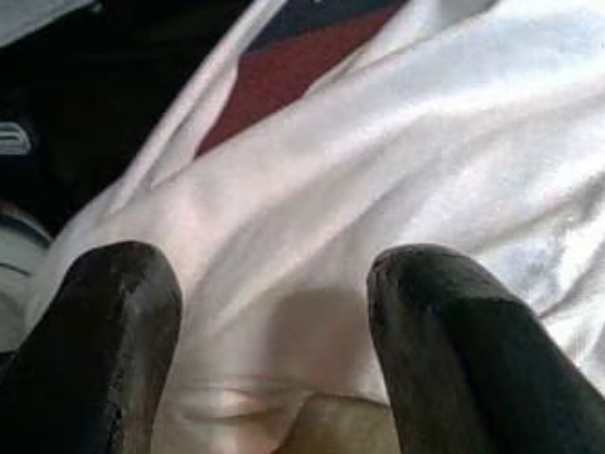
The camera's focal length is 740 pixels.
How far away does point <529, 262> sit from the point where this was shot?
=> I'd say 5.1in.
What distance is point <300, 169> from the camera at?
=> The depth is 5.6in.
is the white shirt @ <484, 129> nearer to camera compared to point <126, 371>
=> no
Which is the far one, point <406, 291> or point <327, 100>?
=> Point <327, 100> is more distant.
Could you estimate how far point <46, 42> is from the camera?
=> Close to 10.0in.
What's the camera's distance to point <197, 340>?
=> 5.3in.
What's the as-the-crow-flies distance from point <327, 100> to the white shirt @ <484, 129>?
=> I get 1.2in.
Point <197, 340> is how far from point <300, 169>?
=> They're about 1.5in apart.
